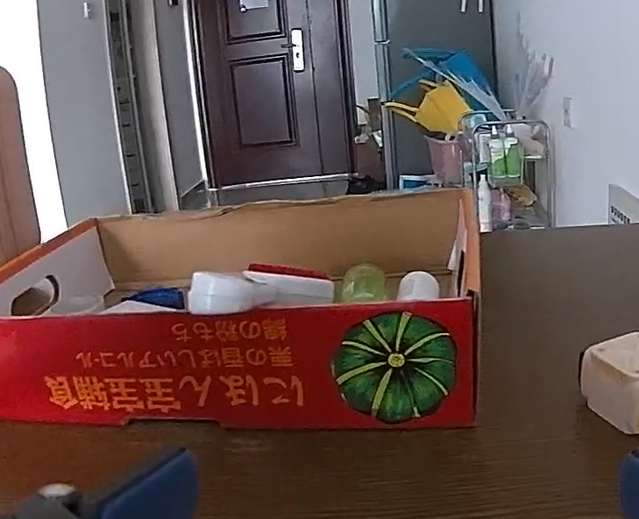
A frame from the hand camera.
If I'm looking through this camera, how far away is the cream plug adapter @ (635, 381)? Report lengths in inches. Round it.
About 10 inches
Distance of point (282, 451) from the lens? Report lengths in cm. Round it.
About 31 centimeters
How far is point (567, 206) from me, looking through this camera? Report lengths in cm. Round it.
About 181 centimeters
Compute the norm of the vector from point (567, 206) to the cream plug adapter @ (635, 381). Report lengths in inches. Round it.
About 66 inches
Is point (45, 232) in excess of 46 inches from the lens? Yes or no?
Yes
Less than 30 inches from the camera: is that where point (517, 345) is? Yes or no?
Yes
